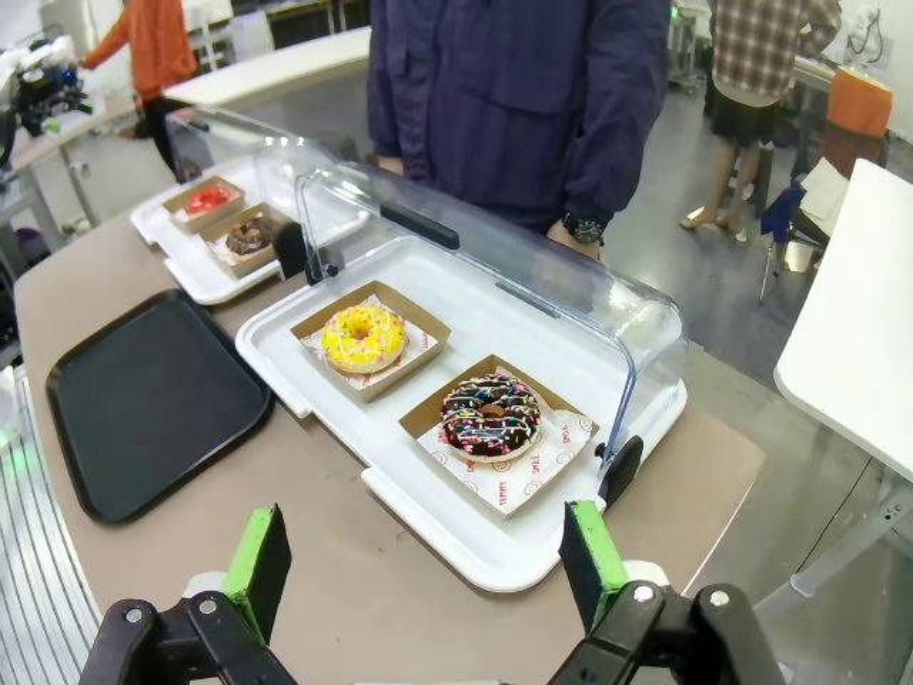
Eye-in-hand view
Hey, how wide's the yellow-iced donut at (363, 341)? about 3.8 in
